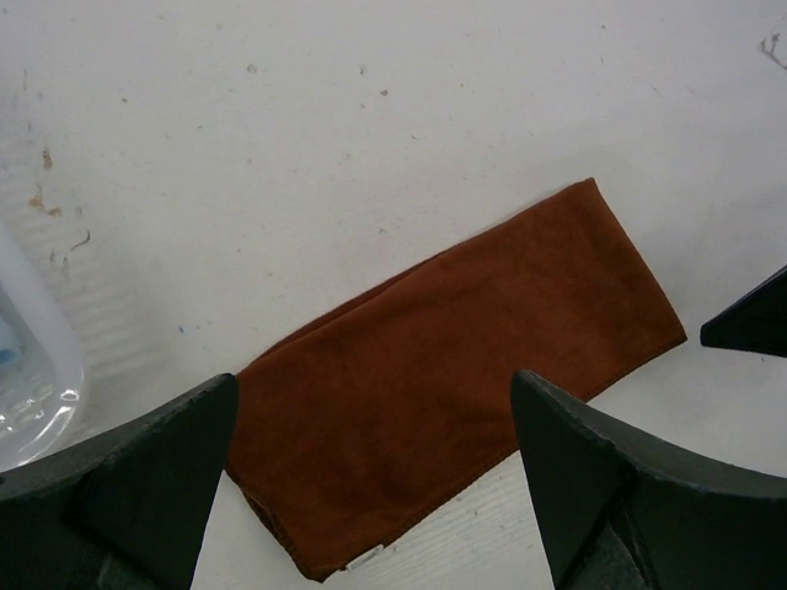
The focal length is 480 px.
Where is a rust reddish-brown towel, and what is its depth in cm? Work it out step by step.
Position in the image: (375, 412)
Endpoints: (248, 500), (632, 244)
Size in the image = sqrt((632 - 248)**2 + (500 - 244)**2) = 462 px
Physical size ~ 33.8 cm
Distance from the camera = focal length * physical size / size in the image = 480 * 33.8 / 462 = 35.1 cm
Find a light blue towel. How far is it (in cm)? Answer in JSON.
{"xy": [9, 343], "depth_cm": 26.5}
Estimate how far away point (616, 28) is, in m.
0.477
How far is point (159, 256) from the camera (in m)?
0.329
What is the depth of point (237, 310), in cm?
33.1
